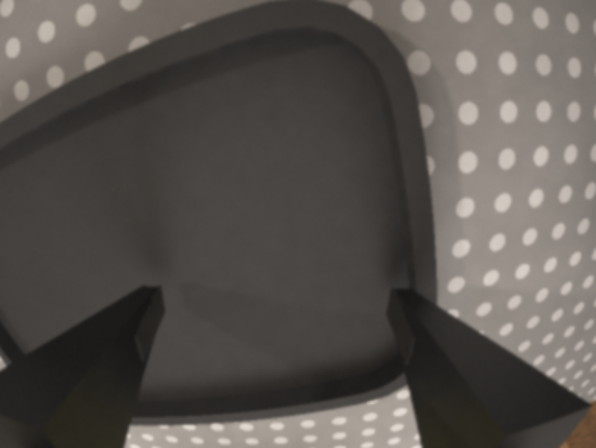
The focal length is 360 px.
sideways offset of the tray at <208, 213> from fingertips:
Left 20 millimetres.
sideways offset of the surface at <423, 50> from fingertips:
Right 39 millimetres.
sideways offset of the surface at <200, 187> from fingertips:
Left 21 millimetres.
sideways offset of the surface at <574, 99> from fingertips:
Right 97 millimetres.
